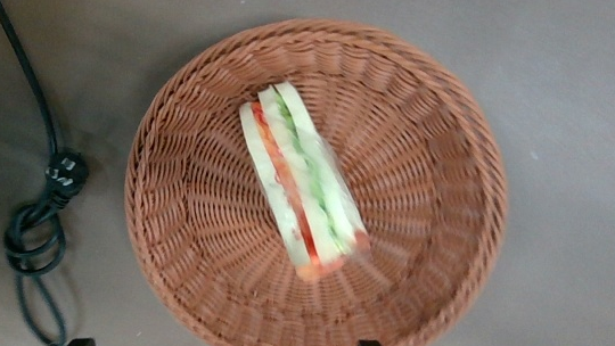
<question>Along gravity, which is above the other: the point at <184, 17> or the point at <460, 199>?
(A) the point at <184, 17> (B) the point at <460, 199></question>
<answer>(B)</answer>
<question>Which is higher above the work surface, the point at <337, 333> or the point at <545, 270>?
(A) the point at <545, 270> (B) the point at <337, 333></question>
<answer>(B)</answer>
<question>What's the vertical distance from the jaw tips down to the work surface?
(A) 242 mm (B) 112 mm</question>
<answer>(A)</answer>
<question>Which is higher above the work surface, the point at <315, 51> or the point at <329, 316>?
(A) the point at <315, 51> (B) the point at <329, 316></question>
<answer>(A)</answer>
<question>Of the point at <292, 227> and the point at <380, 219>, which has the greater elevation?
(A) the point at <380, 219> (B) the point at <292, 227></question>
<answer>(B)</answer>
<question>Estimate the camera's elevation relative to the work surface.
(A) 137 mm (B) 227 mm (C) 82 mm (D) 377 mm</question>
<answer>(D)</answer>
